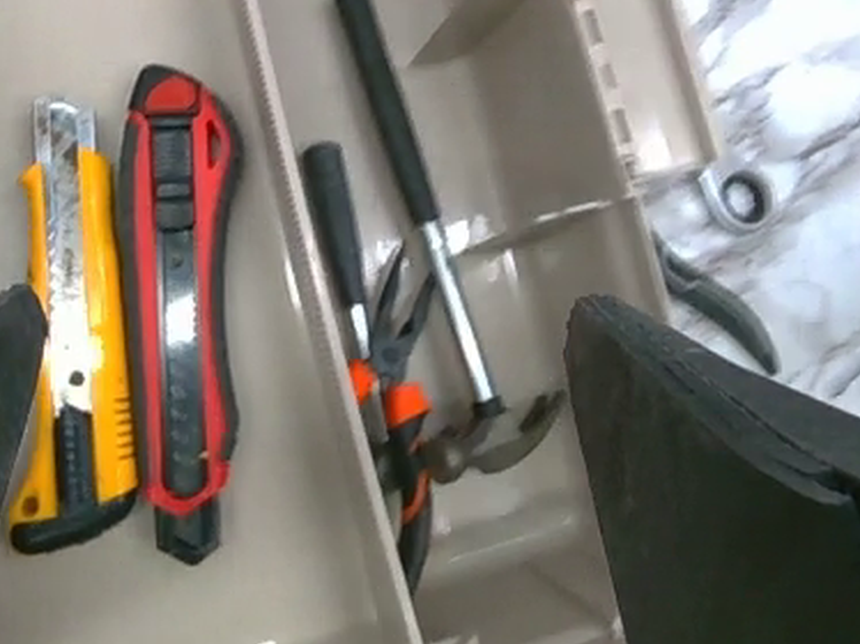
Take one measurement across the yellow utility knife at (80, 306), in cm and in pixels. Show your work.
Actual size ≈ 13.7 cm
Edges: (72, 543), (87, 108)
Size in pixels = √((87 - 72)² + (543 - 108)²) = 435 px
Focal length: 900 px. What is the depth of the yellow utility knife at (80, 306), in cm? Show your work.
Distance = focal length · actual size / size in pixels = 900 · 13.7 / 435 = 28.3 cm
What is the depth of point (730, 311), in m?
0.461
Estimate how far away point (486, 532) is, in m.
0.427
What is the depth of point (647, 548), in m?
0.112
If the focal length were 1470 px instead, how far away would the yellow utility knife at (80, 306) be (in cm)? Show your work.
Distance = focal length · actual size / size in pixels = 1470 · 13.7 / 435 = 46.3 cm
